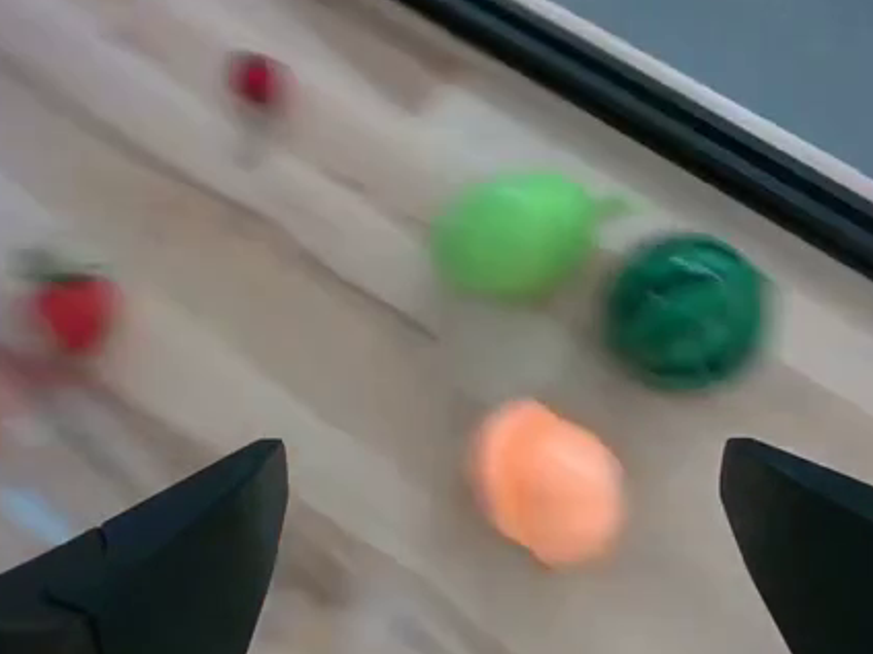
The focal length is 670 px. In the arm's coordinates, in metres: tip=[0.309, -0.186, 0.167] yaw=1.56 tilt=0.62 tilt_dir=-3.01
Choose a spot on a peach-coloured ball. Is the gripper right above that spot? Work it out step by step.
Peach-coloured ball: at (548, 471)
Spot straight below the gripper: (528, 502)
Offset right in the image ≈ 0.008 m
Offset up in the image ≈ 0.010 m
Image right, in the arm's axes = (cos(yaw), sin(yaw)) = (cos(1.56), sin(1.56)) = (0.011, 1.000)
Image up, in the arm's axes = (-sin(yaw), cos(yaw)) = (-1.000, 0.011)
Move = offset right × image right + offset up × image up = 0.008 × (0.011, 1.000) + 0.010 × (-1.000, 0.011) = (-0.010, 0.008) m
Goal = tip + move = (0.309, -0.186) + (-0.010, 0.008) = (0.299, -0.178) m
Length of the move = √((-0.010)² + 0.008²) = 0.013 m
Lined up (within 0.02 m)? 0.013 < 0.02, so yes
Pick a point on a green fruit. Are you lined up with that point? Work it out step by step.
Green fruit: at (684, 305)
Spot straight below the gripper: (528, 502)
Offset right in the image ≈ 0.056 m
Offset up in the image ≈ 0.066 m
Image right, in the arm's axes = (cos(yaw), sin(yaw)) = (cos(1.56), sin(1.56)) = (0.011, 1.000)
Image up, in the arm's axes = (-sin(yaw), cos(yaw)) = (-1.000, 0.011)
Move = offset right × image right + offset up × image up = 0.056 × (0.011, 1.000) + 0.066 × (-1.000, 0.011) = (-0.065, 0.057) m
Goal = tip + move = (0.309, -0.186) + (-0.065, 0.057) = (0.244, -0.129) m
Length of the move = √((-0.065)² + 0.057²) = 0.086 m
Lined up (within 0.02 m)? 0.086 ≥ 0.02, so no
